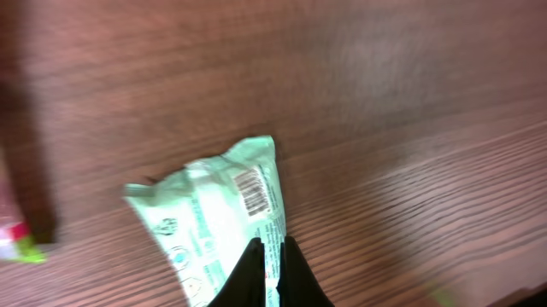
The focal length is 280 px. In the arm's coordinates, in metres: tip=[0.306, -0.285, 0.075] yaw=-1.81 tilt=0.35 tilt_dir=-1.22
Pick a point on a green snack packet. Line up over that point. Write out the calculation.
Green snack packet: pixel (211, 208)
Going straight down, the gripper lands at: (238, 185)
Gap right in the picture ≈ -0.016 m
Gap up in the picture ≈ -0.011 m
Picture right, in the arm's axes = (cos(yaw), sin(yaw)) = (cos(-1.81), sin(-1.81)) = (-0.237, -0.972)
Picture up, in the arm's axes = (-sin(yaw), cos(yaw)) = (0.972, -0.237)
Move = gap right * picture right + gap up * picture up = -0.016 * (-0.237, -0.972) + (-0.011) * (0.972, -0.237) = (-0.007, 0.018) m
Goal = tip + move = (0.306, -0.285) + (-0.007, 0.018) = (0.299, -0.267) m
Distance to move = sqrt((-0.007)^2 + 0.018^2) = 0.019 m
Lined up before the move (within 0.02 m)? 0.019 < 0.02, so yes
